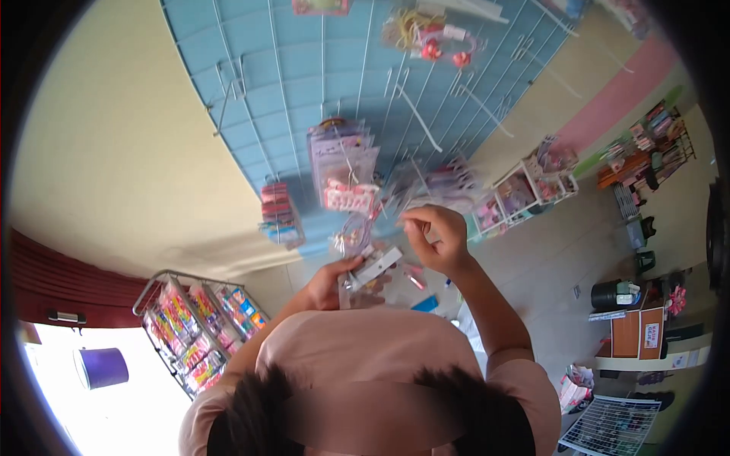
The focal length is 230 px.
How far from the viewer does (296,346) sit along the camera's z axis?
0.209 metres

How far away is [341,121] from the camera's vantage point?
354mm

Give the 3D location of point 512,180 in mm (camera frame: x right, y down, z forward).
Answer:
(706, -268, 953)

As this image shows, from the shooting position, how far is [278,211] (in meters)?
0.463

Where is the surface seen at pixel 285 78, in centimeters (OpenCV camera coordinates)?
(-11.1, -21.8, 25.5)

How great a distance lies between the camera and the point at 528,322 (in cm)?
124.1

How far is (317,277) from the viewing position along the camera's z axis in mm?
371

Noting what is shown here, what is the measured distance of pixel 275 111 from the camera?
1.001ft

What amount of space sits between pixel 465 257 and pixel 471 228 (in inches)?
46.94

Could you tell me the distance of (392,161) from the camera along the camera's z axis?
0.565 metres

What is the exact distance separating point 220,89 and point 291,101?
11.4cm

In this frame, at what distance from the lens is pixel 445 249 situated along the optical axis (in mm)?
276

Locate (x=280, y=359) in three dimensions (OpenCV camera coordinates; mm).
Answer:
(-83, 119, 192)

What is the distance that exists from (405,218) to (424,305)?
1169mm

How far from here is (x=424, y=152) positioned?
0.565 m

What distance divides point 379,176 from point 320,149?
0.225m

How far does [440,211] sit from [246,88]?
30.4 cm

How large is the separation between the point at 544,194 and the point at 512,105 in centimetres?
50.9
